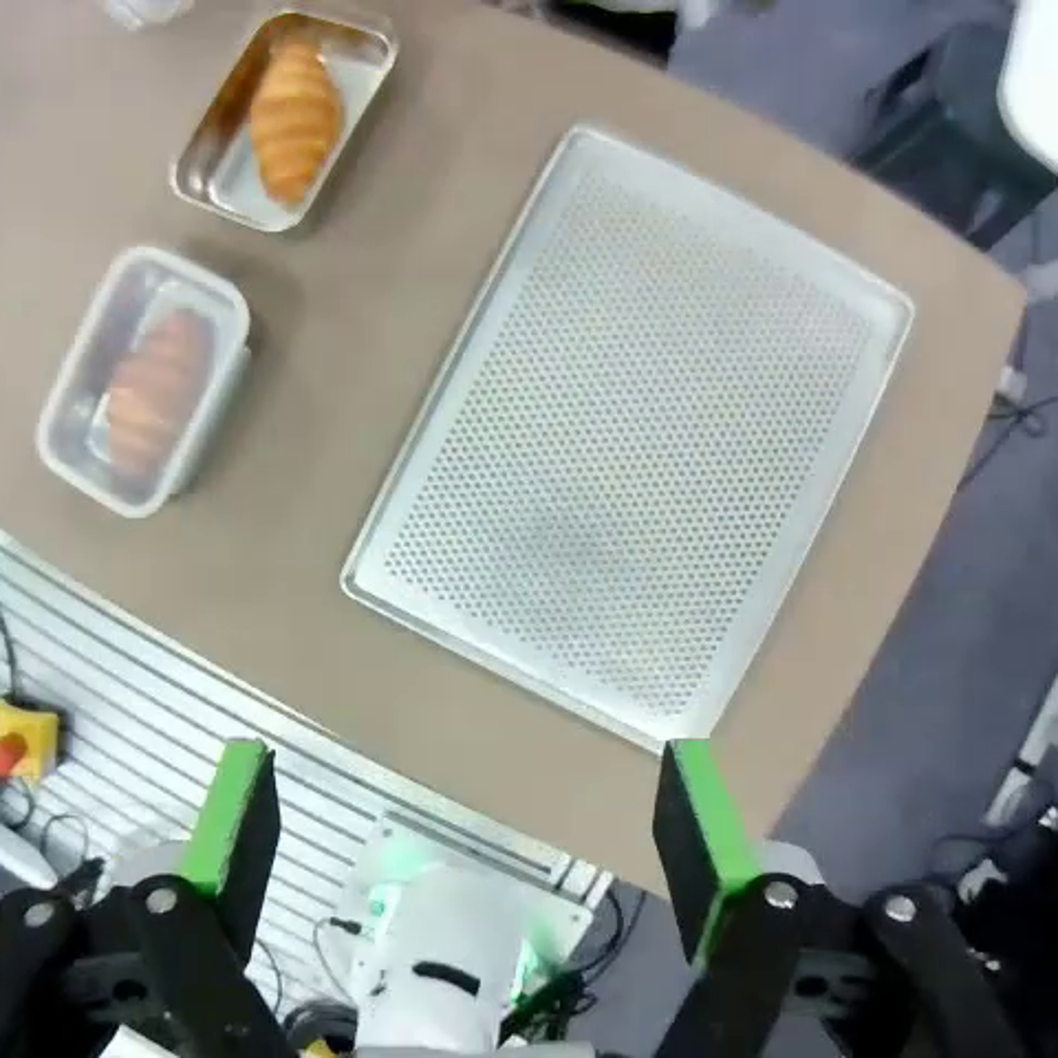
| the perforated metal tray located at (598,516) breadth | 308 millimeters |
